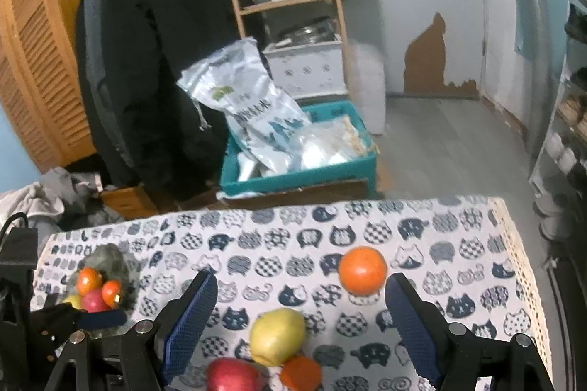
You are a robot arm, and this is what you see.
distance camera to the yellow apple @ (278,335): 25.5 cm
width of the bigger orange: 6.3 cm
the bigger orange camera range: 29.7 cm
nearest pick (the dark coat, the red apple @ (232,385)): the red apple
